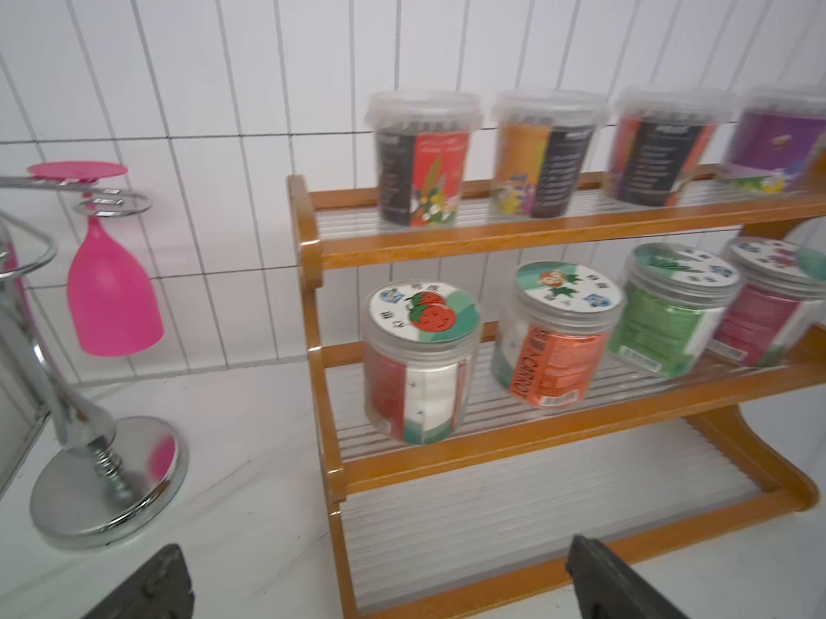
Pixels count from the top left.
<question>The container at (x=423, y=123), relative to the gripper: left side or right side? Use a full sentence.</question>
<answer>The container at (x=423, y=123) is positioned to the gripper's right.</answer>
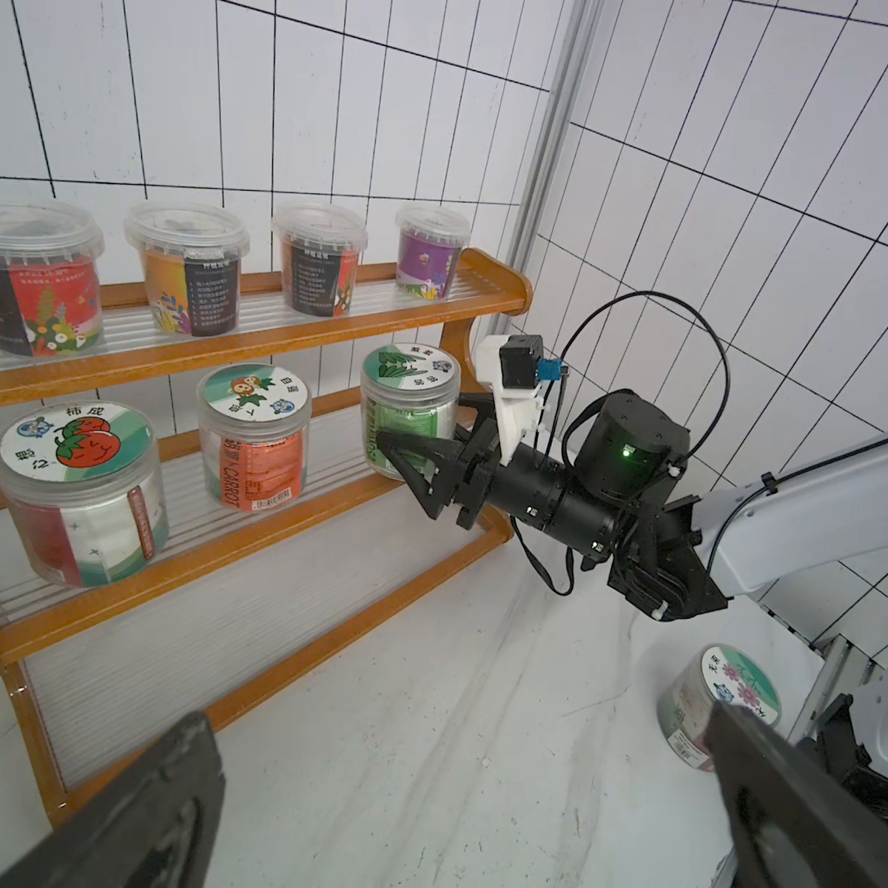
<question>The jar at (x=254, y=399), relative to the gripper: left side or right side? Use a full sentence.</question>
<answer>The jar at (x=254, y=399) is positioned to the gripper's left.</answer>
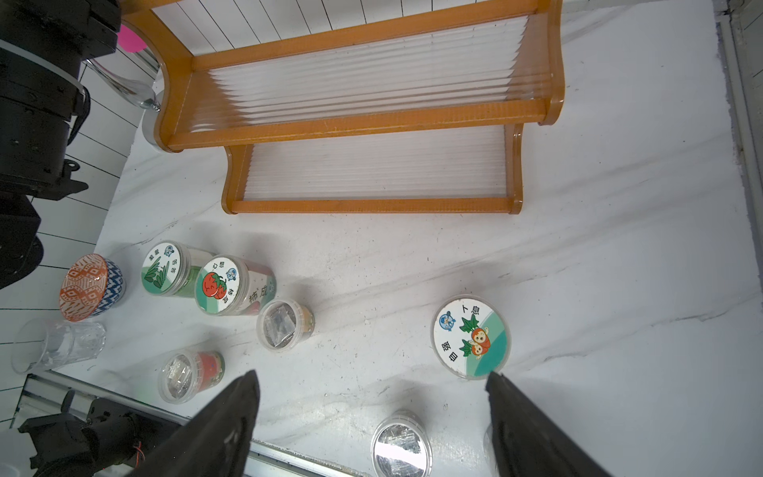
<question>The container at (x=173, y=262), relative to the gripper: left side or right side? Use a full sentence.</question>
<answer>The container at (x=173, y=262) is positioned to the gripper's left.</answer>
